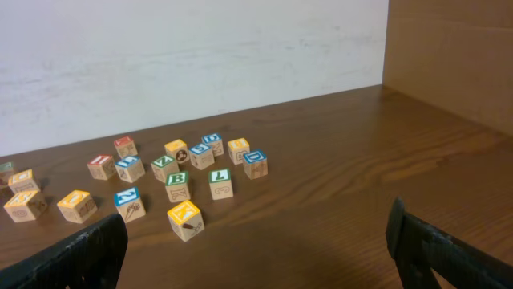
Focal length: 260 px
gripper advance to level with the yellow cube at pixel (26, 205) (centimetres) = 21
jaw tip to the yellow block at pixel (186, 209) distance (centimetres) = 23
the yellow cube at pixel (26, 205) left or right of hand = left
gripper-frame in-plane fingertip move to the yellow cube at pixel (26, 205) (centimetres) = left by 31 and down by 15
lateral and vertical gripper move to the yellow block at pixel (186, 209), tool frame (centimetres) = left by 8 and down by 13
